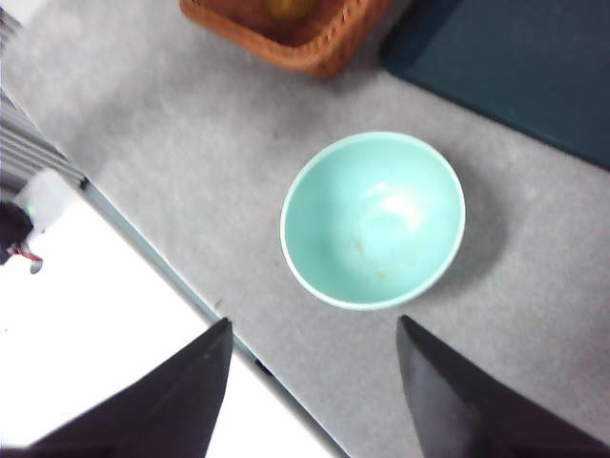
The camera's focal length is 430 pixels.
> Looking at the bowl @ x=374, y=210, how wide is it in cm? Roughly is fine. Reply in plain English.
It's about 12 centimeters across.
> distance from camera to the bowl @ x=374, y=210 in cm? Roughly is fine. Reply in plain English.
It's 33 centimeters away.
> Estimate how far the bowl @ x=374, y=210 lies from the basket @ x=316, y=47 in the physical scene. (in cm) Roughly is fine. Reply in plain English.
They're about 13 centimeters apart.
